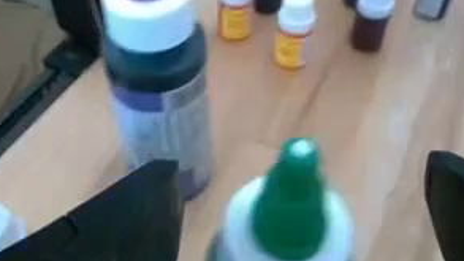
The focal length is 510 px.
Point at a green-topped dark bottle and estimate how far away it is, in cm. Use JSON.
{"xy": [284, 247], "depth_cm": 9.5}
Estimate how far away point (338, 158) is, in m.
0.232
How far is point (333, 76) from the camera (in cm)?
26.9
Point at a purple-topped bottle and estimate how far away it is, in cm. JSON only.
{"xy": [154, 67], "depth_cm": 16.0}
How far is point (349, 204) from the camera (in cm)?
21.6
